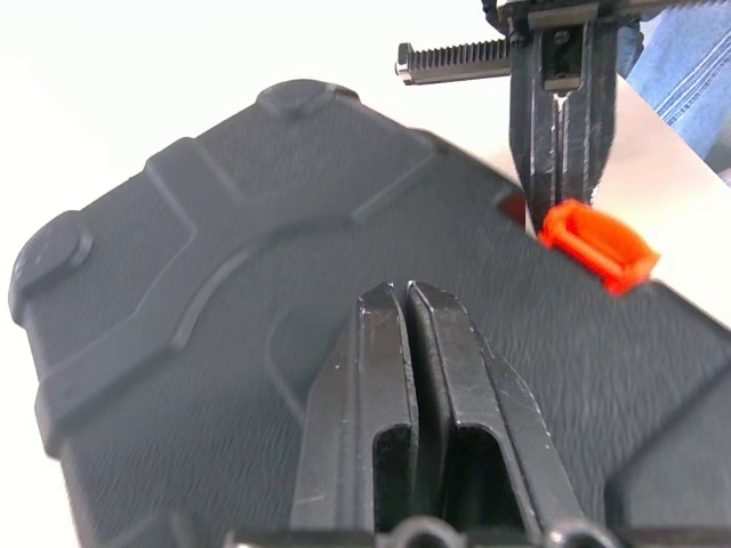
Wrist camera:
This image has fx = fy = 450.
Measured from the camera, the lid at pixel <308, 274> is 12.9cm away.
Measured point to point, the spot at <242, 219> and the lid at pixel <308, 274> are 3.7cm apart.
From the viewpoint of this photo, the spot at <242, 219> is 14.9cm away.
